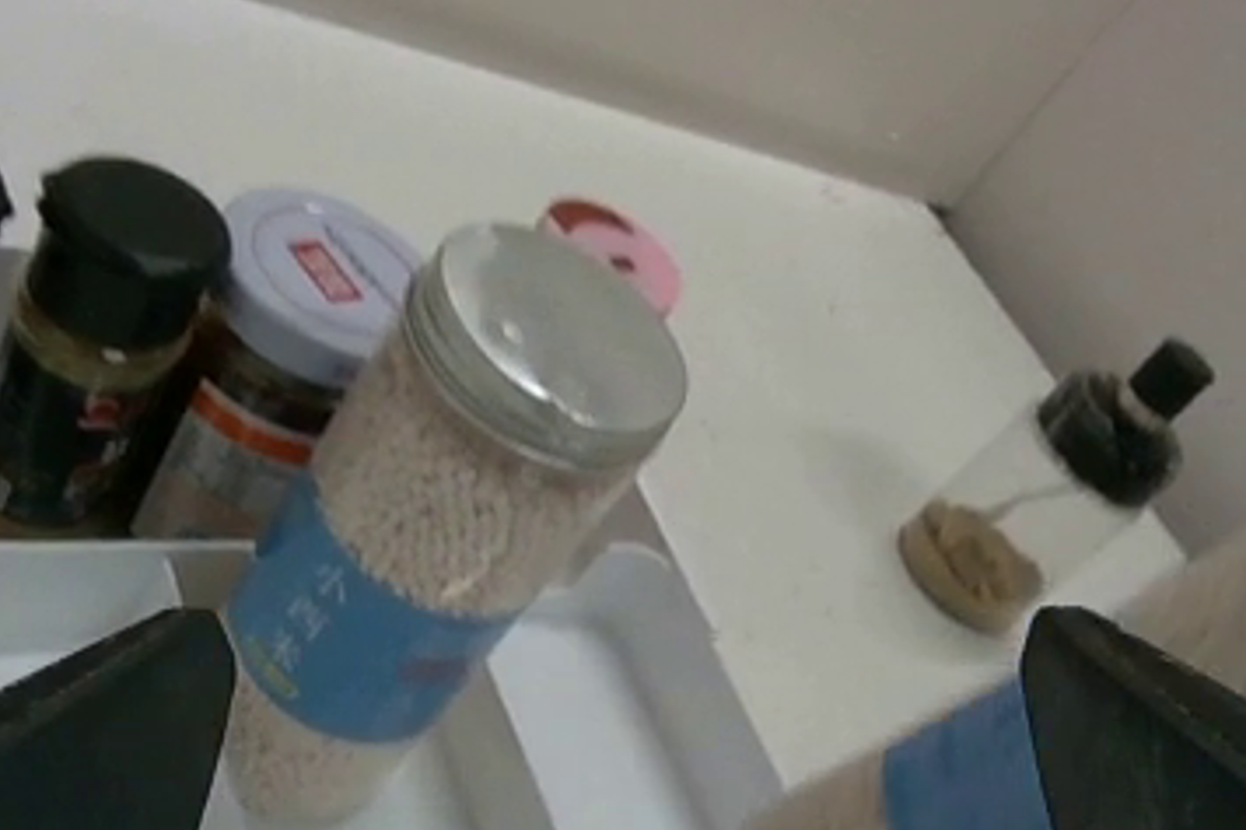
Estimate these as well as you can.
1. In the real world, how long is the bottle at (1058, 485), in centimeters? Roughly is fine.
14 centimeters
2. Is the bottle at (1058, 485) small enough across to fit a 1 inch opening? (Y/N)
N
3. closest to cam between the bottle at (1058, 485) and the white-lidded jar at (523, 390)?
the white-lidded jar
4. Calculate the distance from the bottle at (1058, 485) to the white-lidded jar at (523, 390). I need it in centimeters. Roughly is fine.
34 centimeters
